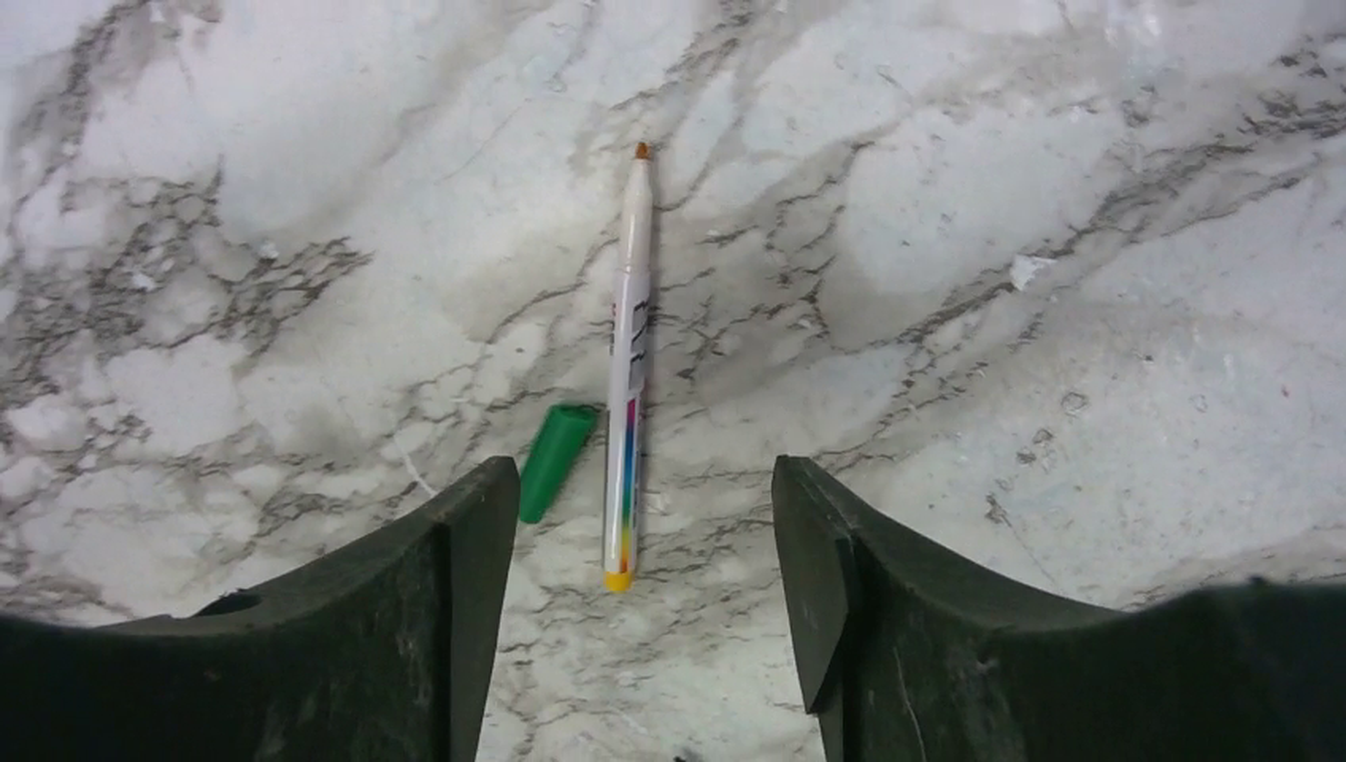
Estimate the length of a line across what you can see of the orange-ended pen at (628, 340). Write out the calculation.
Real size ≈ 13.5 cm
Endpoints: (615, 591), (640, 142)
Size in pixels = √((640 - 615)² + (591 - 142)²) = 450 px
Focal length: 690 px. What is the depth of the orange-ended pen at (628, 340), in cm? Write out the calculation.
Distance from the camera = focal length × real size / size in pixels = 690 × 13.5 / 450 = 20.7 cm
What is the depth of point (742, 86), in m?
0.18
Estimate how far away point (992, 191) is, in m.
0.17
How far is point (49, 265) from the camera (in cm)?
24.3
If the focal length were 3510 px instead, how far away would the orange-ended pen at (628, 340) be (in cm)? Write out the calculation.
Distance from the camera = focal length × real size / size in pixels = 3510 × 13.5 / 450 = 105.3 cm
